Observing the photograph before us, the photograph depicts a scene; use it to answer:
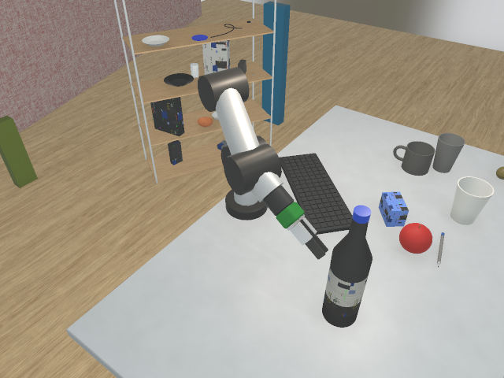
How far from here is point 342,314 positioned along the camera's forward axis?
33.20 inches

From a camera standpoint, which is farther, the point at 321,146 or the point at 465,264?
the point at 321,146

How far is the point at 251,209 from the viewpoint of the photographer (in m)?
1.114

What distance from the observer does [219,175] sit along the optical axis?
2.820m

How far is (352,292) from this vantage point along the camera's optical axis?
31.35 inches

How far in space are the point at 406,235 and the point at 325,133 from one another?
1.946 ft

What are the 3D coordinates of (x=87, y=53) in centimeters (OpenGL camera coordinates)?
(-152.8, 125.8, -377.7)

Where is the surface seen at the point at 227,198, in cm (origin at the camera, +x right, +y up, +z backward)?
(-6.8, -2.8, -115.0)

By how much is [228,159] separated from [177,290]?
32.8 cm

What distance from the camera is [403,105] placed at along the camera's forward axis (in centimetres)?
363.2

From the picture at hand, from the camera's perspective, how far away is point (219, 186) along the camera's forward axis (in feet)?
8.938

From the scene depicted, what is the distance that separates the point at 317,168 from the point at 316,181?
66mm

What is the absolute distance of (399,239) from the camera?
103.2 centimetres

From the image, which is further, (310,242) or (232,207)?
(232,207)

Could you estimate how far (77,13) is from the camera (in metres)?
3.566

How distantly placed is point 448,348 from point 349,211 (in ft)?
1.391

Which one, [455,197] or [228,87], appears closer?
[228,87]
